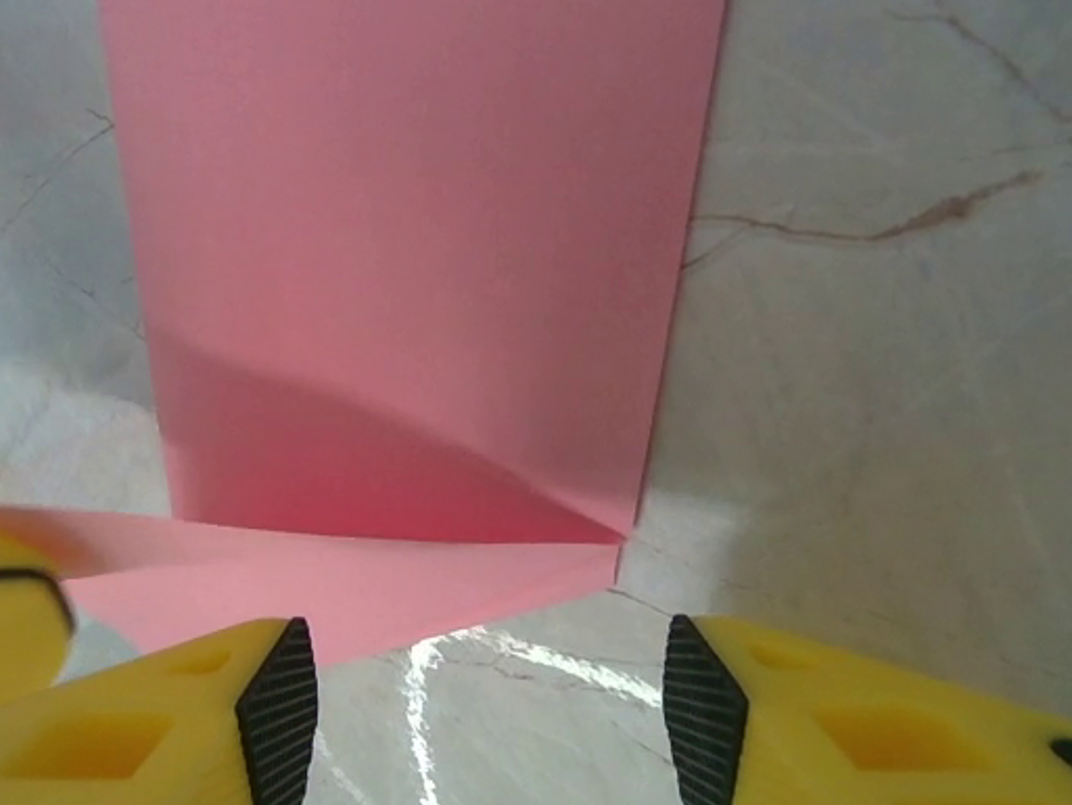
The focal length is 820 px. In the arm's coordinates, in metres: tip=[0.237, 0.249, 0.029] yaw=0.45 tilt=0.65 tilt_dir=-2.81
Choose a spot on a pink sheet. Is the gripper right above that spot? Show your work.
Pink sheet: at (412, 67)
Going straight down, the gripper lands at: (580, 566)
Error right in the image ≈ -0.025 m
Error up in the image ≈ 0.062 m
Image right, in the arm's axes = (cos(yaw), sin(yaw)) = (cos(0.45), sin(0.45)) = (0.900, 0.435)
Image up, in the arm's axes = (-sin(yaw), cos(yaw)) = (-0.435, 0.900)
Move = error right × image right + error up × image up = -0.025 × (0.900, 0.435) + 0.062 × (-0.435, 0.900) = (-0.049, 0.045) m
Target = tip + move = (0.237, 0.249) + (-0.049, 0.045) = (0.188, 0.294) m
Distance to move = √((-0.049)² + 0.045²) = 0.067 m
Lined up (within 0.02 m)? 0.067 ≥ 0.02, so no
